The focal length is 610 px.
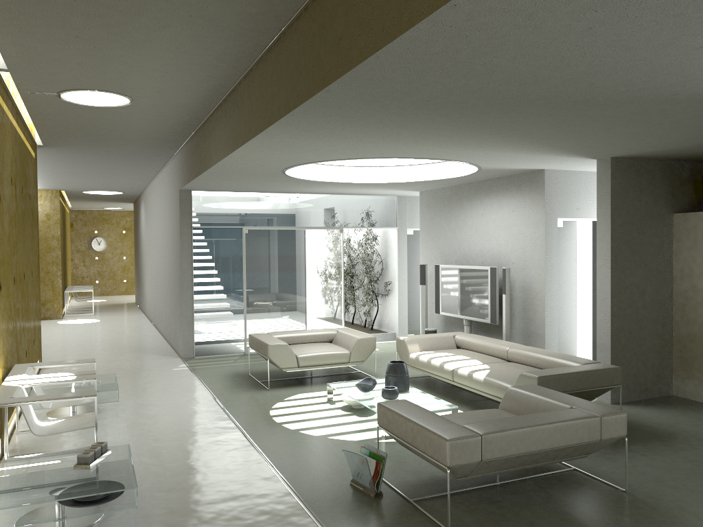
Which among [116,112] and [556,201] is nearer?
[116,112]

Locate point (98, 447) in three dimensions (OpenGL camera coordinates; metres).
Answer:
(-1.75, -1.27, -4.20)

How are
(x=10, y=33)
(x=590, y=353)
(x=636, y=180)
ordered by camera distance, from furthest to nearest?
1. (x=590, y=353)
2. (x=636, y=180)
3. (x=10, y=33)

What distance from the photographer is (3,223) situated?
546 cm

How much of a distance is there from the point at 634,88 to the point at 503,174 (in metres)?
4.42

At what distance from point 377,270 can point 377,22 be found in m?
9.22

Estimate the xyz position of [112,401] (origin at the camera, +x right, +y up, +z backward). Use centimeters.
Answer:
(-248, -144, -632)

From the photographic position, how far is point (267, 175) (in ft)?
25.9

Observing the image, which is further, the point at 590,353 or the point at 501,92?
the point at 590,353

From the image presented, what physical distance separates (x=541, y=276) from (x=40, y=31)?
597 centimetres

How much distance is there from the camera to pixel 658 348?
22.8ft

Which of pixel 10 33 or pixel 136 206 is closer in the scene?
pixel 10 33

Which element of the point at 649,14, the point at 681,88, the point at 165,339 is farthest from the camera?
the point at 165,339

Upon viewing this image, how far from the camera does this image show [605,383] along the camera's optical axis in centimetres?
577

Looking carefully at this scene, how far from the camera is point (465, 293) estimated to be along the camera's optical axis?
8837 millimetres

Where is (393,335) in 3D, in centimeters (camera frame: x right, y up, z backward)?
(79, -135, -1138)

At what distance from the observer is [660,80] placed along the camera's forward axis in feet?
11.6

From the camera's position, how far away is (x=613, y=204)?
663 cm

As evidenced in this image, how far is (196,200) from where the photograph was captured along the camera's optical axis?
981 cm

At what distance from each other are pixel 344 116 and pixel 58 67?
2600 mm

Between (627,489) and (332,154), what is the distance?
3953 mm

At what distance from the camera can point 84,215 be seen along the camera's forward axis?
23.0 m

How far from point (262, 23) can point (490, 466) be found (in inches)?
132
